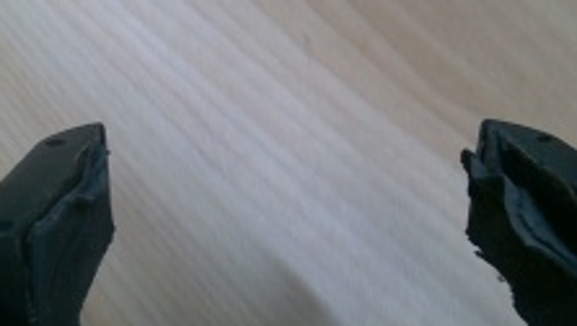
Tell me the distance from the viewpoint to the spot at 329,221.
14.1 centimeters
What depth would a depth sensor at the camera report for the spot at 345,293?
13.5 centimeters
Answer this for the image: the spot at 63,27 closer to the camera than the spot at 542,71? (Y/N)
Y
